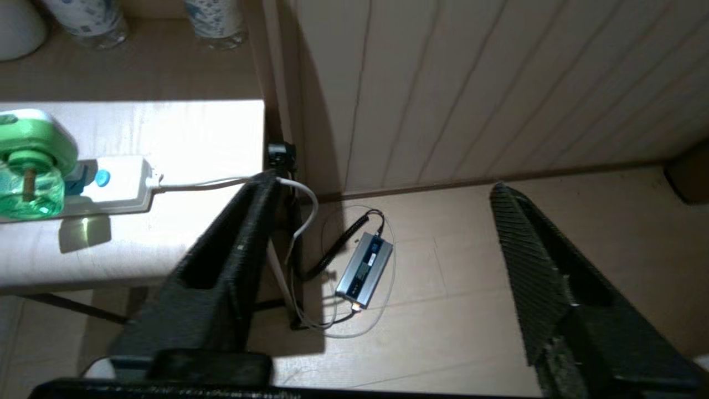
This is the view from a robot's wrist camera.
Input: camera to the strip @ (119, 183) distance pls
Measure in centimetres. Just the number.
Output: 36.3
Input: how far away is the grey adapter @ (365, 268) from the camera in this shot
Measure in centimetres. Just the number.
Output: 107.4
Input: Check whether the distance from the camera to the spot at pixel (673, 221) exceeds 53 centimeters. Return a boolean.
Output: True
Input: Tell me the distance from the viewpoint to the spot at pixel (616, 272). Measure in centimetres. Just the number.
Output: 115.1
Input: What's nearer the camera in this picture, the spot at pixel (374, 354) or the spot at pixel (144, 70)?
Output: spot at pixel (144, 70)
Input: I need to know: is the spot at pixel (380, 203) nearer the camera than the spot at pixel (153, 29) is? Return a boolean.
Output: False
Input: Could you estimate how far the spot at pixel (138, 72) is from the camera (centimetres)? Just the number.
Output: 46.0
